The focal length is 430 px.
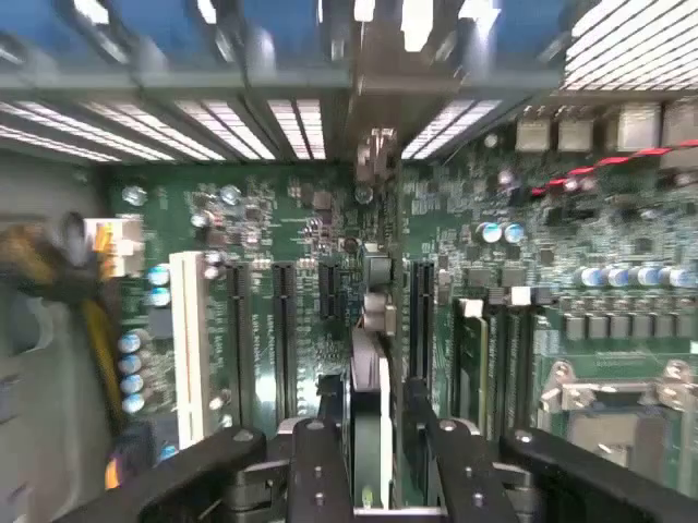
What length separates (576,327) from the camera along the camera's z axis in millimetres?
197

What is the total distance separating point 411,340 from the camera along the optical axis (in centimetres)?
19.4

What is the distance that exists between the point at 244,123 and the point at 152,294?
0.343 feet

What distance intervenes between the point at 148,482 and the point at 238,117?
0.272 ft

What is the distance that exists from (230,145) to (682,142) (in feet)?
0.558

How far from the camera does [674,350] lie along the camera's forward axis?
20.1 cm

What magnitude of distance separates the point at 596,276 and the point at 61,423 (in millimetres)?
232

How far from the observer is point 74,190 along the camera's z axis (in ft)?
0.561

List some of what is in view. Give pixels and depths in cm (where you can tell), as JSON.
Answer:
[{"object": "motherboard", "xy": [273, 228], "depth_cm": 19.1}, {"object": "gpu", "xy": [370, 350]}]

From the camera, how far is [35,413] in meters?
0.149

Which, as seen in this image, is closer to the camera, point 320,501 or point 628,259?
point 320,501

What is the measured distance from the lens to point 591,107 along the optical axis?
16.8 cm

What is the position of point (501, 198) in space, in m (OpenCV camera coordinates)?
(0.069, -0.031, 0.192)

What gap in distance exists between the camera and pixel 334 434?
0.332 ft

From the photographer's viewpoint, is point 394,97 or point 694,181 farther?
point 694,181

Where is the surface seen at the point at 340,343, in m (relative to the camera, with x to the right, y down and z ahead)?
(-0.003, 0.035, 0.197)

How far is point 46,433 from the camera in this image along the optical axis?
155mm

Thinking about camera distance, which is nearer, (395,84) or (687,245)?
(395,84)
